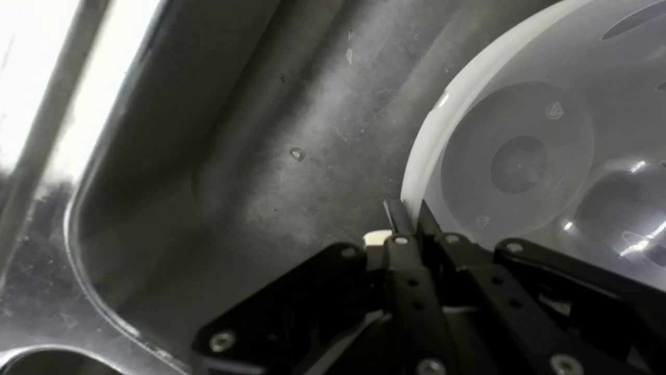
What's the distance between the surface at (190, 340) and the surface at (50, 277)? A rough figure will do. Around 0.07 metres, point to point.
Find the depth of the surface at (50, 277). A rough figure will do. Maybe 0.18 metres.
From the camera, how far is the surface at (349, 72)? A rough figure will do. Roughly 0.25 metres from the viewpoint.
Need to know if the surface at (476, 361) is further from the camera than the surface at (246, 185). no
Is the surface at (452, 260) at less than 0.3 metres from the camera? yes
Is the surface at (190, 340) nearer to the point the photo was taken from than the surface at (56, 194)? no
